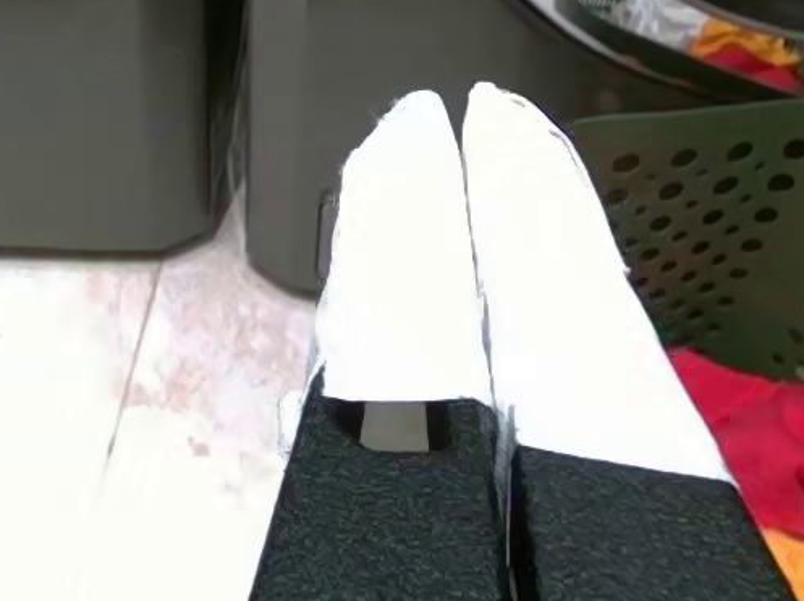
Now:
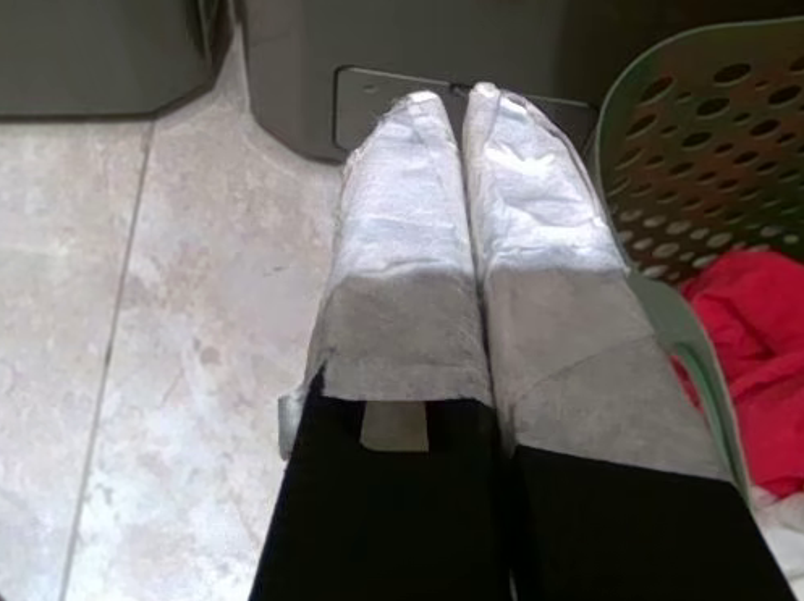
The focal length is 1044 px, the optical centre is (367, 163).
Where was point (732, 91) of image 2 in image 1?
[628, 182]
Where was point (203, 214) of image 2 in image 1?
[200, 336]
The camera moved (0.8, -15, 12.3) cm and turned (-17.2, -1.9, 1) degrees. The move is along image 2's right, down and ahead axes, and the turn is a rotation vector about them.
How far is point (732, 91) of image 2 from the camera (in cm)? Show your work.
Match in image 1: (628, 182)
Lens distortion: small
Corrected for the turn = (628, 182) rotated by (17.2, 1.9, -1) degrees = (675, -146)
Shift in y = -146 − 91 = -237 px
Pixels from centre = -146 − 163 = -309 px
Depth = (focal length × move down − pixels from centre × move ahead) / shift = (1044 × (-15) − (-309) × 12.3) / (-237) = (-15660 − (-3800.7)) / (-237) = -11859.3 / (-237) = 50.0 cm
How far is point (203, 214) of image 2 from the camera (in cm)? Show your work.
Match in image 1: (200, 336)
Lens distortion: small
Corrected for the turn = (200, 336) rotated by (17.2, 1.9, -1) degrees = (237, 23)
Shift in y = 23 − 214 = -191 px
Pixels from centre = 23 − 163 = -140 px
Depth = (focal length × move down − pixels from centre × move ahead) / shift = (1044 × (-15) − (-140) × 12.3) / (-191) = (-15660 − (-1722)) / (-191) = -13938 / (-191) = 73.0 cm
